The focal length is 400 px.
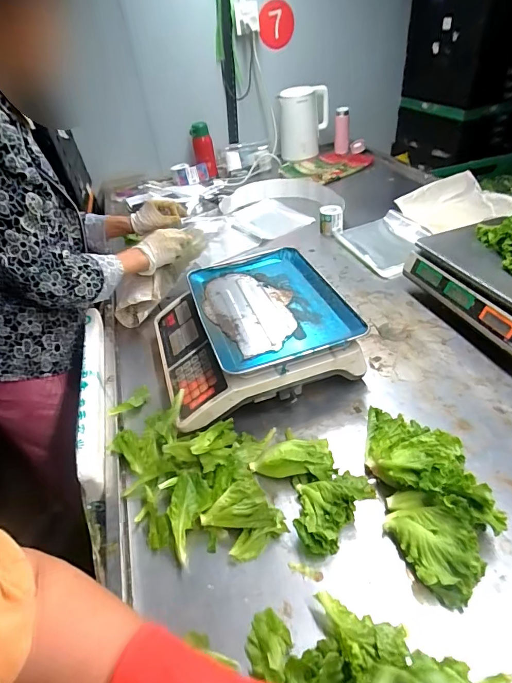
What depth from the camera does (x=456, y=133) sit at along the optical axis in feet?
5.133

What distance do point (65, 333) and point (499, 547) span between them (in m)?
0.791

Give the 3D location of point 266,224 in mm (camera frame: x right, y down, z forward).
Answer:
(33, -381, 1283)

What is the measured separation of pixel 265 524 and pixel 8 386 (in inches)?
22.54

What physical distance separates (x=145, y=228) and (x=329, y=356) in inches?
22.73

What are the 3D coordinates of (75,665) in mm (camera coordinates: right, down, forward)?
(-123, 222, 271)

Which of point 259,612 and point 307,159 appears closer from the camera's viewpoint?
point 259,612

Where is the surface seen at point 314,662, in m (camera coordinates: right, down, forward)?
(0.055, 0.298, 0.367)

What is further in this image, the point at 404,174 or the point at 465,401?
the point at 404,174

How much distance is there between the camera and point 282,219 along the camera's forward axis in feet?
4.123

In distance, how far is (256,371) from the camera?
1.996ft

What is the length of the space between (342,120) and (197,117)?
1.965 ft

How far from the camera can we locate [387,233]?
1.082m

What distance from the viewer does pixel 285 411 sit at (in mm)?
644

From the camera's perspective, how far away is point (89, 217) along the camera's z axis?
941 mm

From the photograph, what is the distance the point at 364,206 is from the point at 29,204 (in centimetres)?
114.7

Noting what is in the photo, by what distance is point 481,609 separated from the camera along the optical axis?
421 mm

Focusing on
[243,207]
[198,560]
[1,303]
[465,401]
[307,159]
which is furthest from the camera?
[307,159]

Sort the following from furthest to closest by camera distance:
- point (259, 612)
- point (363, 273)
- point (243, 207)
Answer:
1. point (243, 207)
2. point (363, 273)
3. point (259, 612)

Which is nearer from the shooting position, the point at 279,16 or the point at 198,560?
the point at 198,560

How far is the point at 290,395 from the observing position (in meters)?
0.630

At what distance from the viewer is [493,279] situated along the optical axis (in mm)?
703

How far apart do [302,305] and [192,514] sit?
0.381 m
